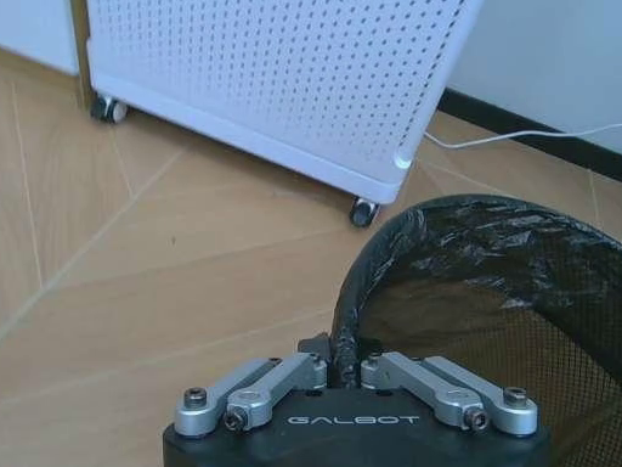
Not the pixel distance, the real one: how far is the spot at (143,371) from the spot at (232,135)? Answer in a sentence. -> My estimate is 16 in.
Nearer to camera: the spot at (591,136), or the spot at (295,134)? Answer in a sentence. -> The spot at (295,134) is closer.
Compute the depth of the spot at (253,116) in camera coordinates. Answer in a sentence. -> The depth is 29 in.
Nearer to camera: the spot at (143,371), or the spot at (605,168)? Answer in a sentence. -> Pretty sure it's the spot at (143,371).
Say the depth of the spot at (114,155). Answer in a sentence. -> The spot at (114,155) sits about 31 in away.
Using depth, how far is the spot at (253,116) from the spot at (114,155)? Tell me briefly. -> Roughly 10 in.
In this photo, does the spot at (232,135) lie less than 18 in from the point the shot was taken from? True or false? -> false
